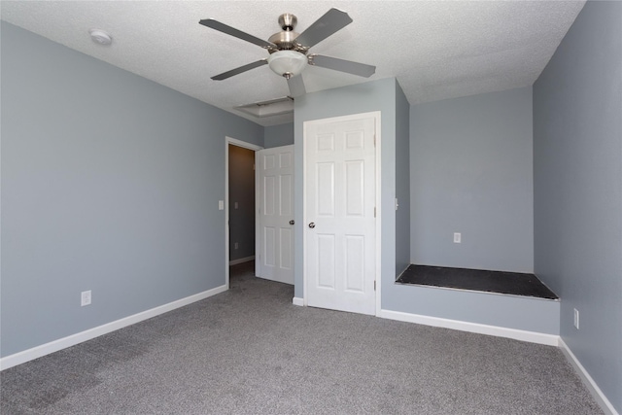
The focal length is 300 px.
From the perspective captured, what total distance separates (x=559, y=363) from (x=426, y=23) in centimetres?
263

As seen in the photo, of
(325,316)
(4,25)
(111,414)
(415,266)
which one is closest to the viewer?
(111,414)

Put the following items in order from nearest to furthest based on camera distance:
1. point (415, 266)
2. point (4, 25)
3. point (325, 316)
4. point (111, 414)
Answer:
point (111, 414), point (4, 25), point (325, 316), point (415, 266)

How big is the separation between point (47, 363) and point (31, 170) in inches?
56.1

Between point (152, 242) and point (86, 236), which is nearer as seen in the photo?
point (86, 236)

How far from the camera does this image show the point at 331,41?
2.31 meters

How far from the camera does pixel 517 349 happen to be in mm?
2365

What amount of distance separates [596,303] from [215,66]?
3389 millimetres

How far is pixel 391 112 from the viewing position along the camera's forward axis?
118 inches

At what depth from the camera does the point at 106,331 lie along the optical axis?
2.66 m

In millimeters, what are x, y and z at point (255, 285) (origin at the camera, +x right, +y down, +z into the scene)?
(-807, 1123, 4270)

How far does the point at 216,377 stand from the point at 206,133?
112 inches

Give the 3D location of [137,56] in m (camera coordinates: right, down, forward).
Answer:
(-1.52, -1.32, 2.60)

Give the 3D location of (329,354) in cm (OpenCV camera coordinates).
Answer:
(15, 114, 229)

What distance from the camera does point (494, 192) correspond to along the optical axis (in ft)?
11.5

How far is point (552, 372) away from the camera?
79.8 inches

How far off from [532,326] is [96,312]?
3770 mm

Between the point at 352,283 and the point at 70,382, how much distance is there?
2.41 meters

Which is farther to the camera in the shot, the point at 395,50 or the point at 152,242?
the point at 152,242

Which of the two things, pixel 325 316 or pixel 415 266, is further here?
pixel 415 266

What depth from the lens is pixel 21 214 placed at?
7.08ft

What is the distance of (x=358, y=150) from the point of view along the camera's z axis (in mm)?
3148

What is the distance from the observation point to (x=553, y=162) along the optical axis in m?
2.59
